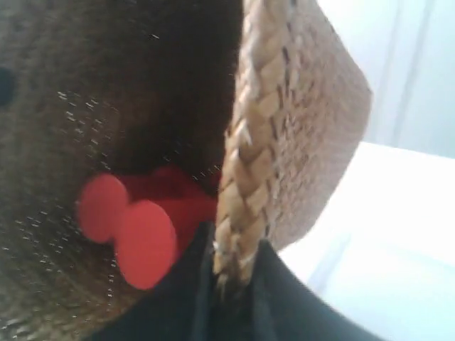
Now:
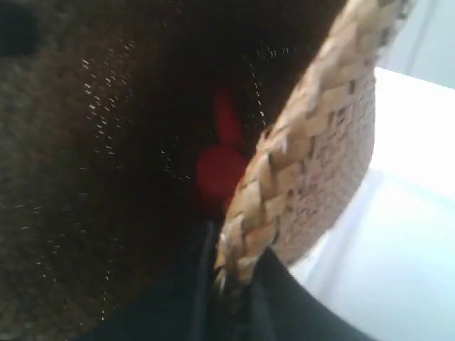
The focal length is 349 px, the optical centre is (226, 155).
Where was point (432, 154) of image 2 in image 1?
[410, 207]
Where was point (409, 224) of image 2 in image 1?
[390, 277]
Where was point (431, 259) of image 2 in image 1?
[412, 311]
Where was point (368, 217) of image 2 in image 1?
[351, 272]
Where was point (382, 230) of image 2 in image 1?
[364, 284]
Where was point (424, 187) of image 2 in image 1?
[403, 239]
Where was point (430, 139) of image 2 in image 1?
[407, 193]
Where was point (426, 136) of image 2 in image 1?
[404, 190]
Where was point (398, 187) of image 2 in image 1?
[378, 241]
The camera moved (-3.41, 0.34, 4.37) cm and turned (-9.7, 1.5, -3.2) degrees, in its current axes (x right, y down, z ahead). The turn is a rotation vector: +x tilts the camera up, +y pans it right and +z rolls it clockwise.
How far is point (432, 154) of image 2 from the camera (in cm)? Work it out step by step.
Match in image 1: (410, 207)
Lens distortion: small
Corrected for the turn = (410, 207) rotated by (9.7, -1.5, 3.2) degrees = (395, 157)
Parallax in x = 395 - 432 = -37 px
Pixels from centre = 395 - 226 = 169 px
Depth = (focal length · move right - pixels from centre · move ahead) / parallax = (349 · (-3.41) - 169 · 4.37) / (-37) = (-1190.09 - 738.53) / (-37) = -1928.62 / (-37) = 52.1 cm
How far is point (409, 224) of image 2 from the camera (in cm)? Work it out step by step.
Match in image 1: (390, 277)
Lens distortion: small
Corrected for the turn = (390, 277) rotated by (9.7, -1.5, 3.2) degrees = (367, 221)
Parallax in x = 367 - 409 = -42 px
Pixels from centre = 367 - 226 = 141 px
Depth = (focal length · move right - pixels from centre · move ahead) / parallax = (349 · (-3.41) - 141 · 4.37) / (-42) = (-1190.09 - 616.17) / (-42) = -1806.26 / (-42) = 43.0 cm
